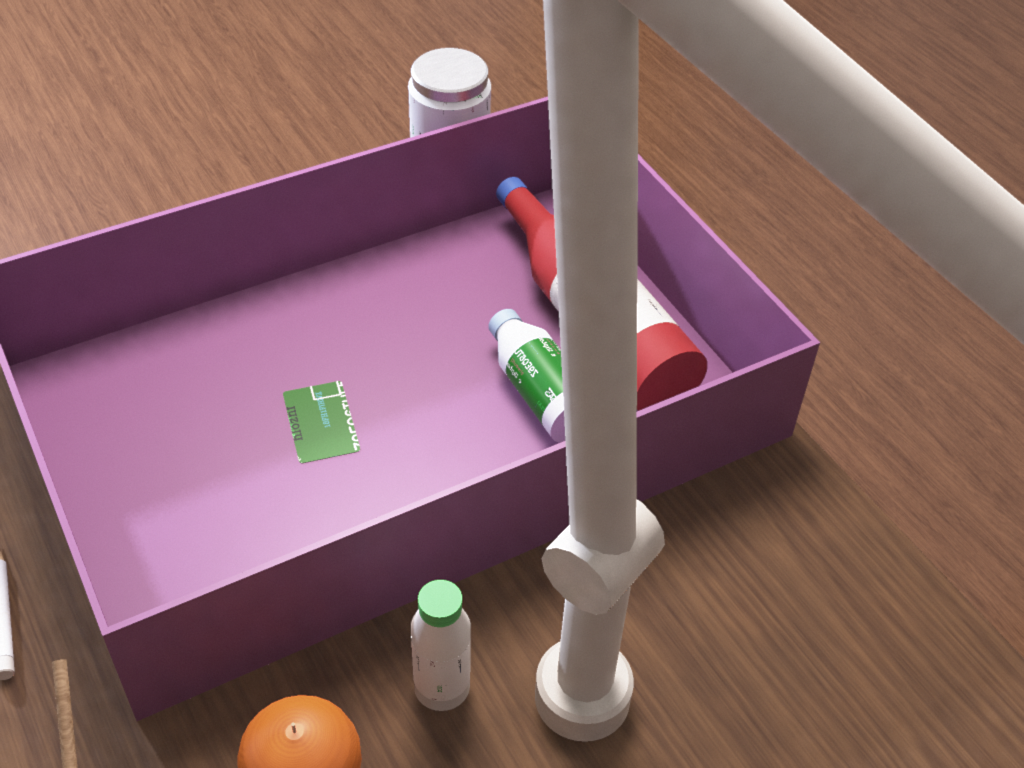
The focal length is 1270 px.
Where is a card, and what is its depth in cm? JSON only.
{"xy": [321, 422], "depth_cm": 112.4}
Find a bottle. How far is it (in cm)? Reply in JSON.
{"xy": [441, 647], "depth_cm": 88.0}
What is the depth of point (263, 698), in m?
0.946
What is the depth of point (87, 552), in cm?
102.6
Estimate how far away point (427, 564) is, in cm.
98.1
